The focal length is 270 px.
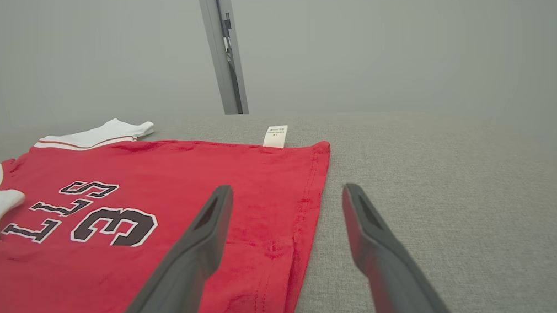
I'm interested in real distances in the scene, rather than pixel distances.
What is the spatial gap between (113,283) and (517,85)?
82.2cm

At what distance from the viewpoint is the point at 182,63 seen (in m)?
0.719

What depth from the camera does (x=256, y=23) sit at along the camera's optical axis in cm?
64.6

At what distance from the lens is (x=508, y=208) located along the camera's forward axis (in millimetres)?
223

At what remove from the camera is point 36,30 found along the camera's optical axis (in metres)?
0.738

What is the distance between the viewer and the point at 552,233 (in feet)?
0.648

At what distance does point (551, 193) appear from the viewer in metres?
0.236

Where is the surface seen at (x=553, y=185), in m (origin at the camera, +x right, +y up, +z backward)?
(0.262, -0.027, -0.245)

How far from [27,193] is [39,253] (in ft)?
0.399

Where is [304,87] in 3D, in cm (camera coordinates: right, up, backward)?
(6.5, 17.6, -70.3)

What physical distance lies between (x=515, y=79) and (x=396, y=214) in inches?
24.36

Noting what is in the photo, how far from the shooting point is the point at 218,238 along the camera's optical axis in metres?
0.083

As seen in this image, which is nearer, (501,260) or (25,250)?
(501,260)

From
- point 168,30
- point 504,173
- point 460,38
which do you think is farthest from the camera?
point 168,30

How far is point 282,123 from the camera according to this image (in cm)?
40.6

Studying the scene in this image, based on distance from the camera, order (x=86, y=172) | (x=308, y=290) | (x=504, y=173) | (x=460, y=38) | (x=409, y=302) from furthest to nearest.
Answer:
(x=460, y=38) > (x=86, y=172) > (x=504, y=173) > (x=308, y=290) > (x=409, y=302)

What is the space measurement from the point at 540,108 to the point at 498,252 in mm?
656

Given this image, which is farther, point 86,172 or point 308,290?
point 86,172

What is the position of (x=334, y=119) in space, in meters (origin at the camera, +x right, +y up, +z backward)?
(0.082, 0.054, -0.405)

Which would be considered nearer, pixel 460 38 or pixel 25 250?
pixel 25 250

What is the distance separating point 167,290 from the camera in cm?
6.1

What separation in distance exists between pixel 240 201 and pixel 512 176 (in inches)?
10.50

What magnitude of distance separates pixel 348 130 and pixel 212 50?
47.8 cm
